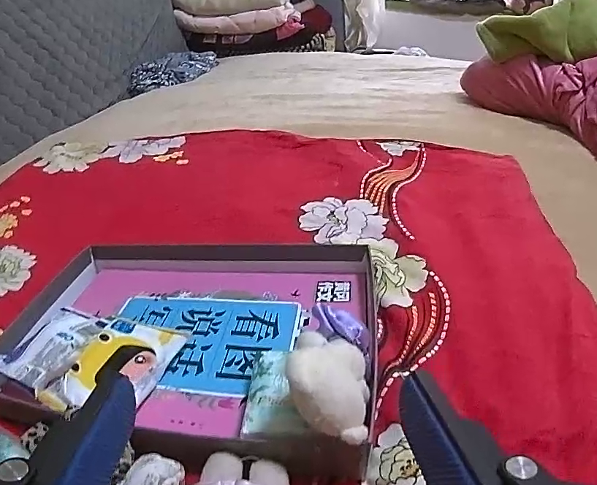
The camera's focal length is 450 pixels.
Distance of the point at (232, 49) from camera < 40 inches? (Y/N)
N

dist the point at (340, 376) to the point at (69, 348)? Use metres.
About 0.219 metres

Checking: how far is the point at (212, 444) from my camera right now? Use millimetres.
About 236 millimetres

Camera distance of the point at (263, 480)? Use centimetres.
About 22.1 centimetres

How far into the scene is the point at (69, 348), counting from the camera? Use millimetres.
About 313 millimetres

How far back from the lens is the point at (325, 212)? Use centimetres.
About 53.4 centimetres

